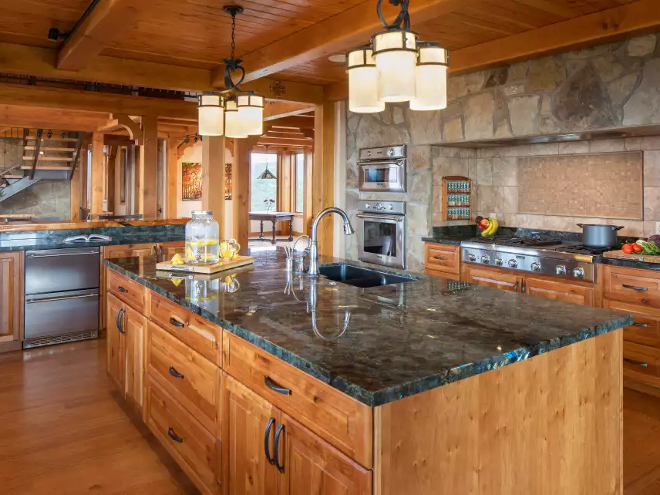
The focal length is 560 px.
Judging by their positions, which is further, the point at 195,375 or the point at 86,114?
the point at 86,114

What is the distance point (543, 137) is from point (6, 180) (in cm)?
1065

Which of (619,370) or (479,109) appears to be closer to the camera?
(619,370)

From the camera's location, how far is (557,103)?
4017mm

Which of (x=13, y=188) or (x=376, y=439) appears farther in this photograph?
(x=13, y=188)

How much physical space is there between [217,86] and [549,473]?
4.54m

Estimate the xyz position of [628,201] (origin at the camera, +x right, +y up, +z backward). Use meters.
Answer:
(2.30, 0.35, -4.28)

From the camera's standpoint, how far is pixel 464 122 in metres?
4.70

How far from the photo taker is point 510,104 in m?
4.35

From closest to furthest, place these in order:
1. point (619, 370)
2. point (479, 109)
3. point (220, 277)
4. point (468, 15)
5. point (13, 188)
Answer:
point (619, 370) < point (220, 277) < point (468, 15) < point (479, 109) < point (13, 188)

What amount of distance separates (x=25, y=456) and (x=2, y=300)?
83.9 inches

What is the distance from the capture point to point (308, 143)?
12623 millimetres

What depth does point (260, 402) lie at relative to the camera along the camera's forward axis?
1.81 metres

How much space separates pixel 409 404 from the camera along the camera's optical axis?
1.37 meters

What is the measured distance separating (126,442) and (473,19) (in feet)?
11.1

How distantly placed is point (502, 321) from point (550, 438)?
1.29ft

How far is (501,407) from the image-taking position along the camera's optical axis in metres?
1.61

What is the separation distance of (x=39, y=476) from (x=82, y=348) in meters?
2.22

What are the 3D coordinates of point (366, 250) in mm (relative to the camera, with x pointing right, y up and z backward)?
(389, -29, -5918)

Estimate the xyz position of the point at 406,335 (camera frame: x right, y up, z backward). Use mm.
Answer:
(239, -273, -1735)

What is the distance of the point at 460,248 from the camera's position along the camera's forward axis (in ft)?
15.9

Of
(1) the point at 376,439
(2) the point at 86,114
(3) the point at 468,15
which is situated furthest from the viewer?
(2) the point at 86,114

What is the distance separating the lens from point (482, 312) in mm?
2033
